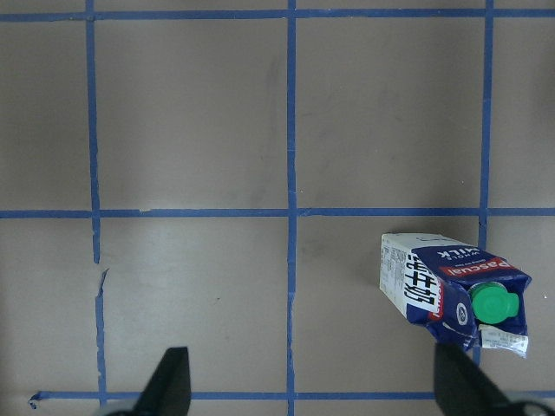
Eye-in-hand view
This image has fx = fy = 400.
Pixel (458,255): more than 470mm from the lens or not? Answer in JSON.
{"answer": false}
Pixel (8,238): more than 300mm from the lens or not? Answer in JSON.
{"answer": true}
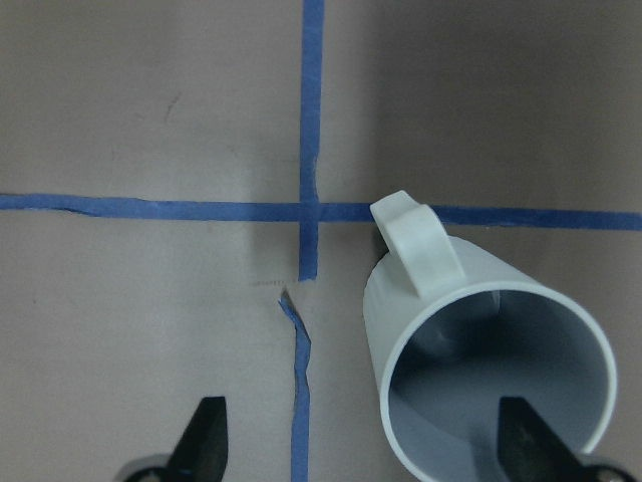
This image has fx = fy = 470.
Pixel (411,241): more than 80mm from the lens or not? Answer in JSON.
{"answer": true}
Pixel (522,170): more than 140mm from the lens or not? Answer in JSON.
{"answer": true}
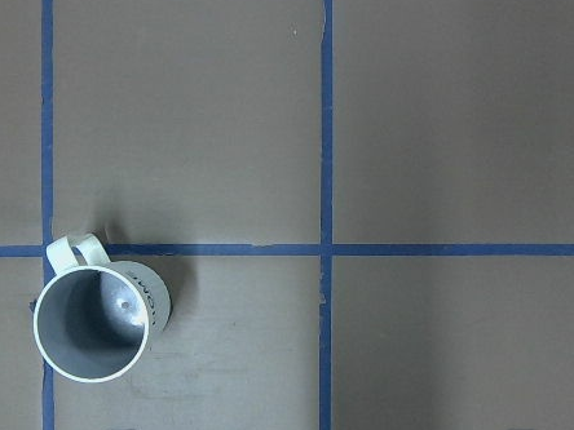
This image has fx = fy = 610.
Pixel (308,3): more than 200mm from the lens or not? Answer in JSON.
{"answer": true}
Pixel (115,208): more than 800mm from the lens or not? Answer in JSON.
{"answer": false}
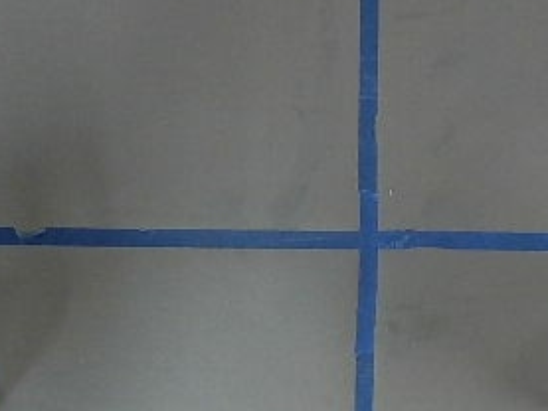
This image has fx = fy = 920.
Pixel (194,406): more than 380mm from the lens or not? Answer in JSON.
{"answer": true}
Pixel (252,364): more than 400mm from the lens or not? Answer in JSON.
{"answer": true}
